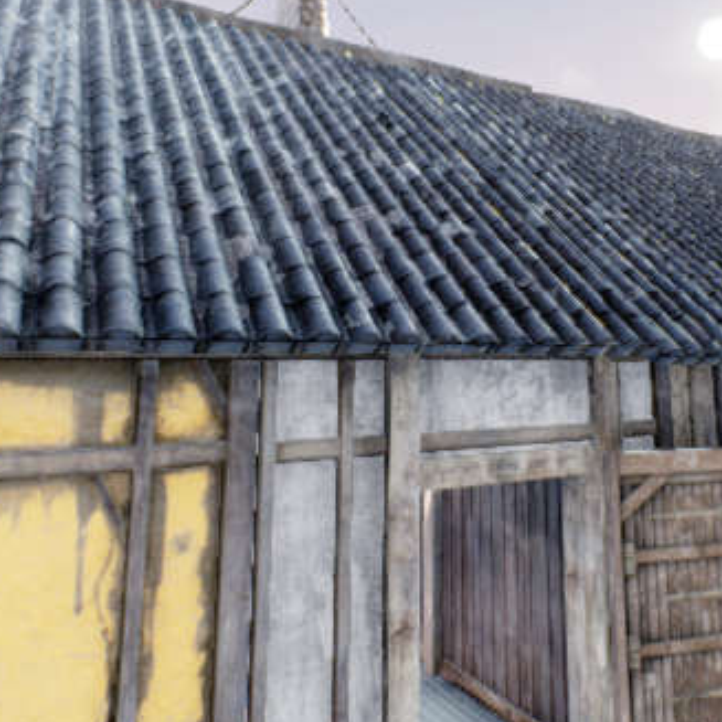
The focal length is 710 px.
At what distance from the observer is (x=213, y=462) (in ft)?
10.9

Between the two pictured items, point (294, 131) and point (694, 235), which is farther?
point (694, 235)

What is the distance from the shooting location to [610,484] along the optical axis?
4126 millimetres

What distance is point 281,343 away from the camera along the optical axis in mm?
2824

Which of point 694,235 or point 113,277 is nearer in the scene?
point 113,277

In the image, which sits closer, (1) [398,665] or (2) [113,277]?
(2) [113,277]

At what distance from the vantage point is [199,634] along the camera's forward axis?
3331 millimetres

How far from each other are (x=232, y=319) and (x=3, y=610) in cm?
140

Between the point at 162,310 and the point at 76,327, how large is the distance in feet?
1.02

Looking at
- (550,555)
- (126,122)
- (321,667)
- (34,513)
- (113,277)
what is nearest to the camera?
(113,277)

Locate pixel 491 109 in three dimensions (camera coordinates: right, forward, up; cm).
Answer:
(128, 655, 248)

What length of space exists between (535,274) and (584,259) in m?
0.57

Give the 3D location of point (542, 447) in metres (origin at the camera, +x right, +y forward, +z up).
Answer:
(1.05, 4.09, -0.47)

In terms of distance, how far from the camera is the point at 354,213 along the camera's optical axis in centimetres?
388

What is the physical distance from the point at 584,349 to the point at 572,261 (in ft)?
2.91

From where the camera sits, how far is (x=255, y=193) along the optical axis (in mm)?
3684

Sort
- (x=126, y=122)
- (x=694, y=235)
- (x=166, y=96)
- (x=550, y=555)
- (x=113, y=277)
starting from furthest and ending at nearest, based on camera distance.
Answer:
(x=550, y=555)
(x=694, y=235)
(x=166, y=96)
(x=126, y=122)
(x=113, y=277)

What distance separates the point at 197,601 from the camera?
10.9 feet

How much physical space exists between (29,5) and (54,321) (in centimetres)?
385

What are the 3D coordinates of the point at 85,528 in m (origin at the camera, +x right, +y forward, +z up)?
(-1.08, 3.14, -0.63)

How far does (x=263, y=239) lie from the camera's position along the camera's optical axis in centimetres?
337

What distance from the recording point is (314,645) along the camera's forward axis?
3.54 metres

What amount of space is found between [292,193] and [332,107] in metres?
1.81
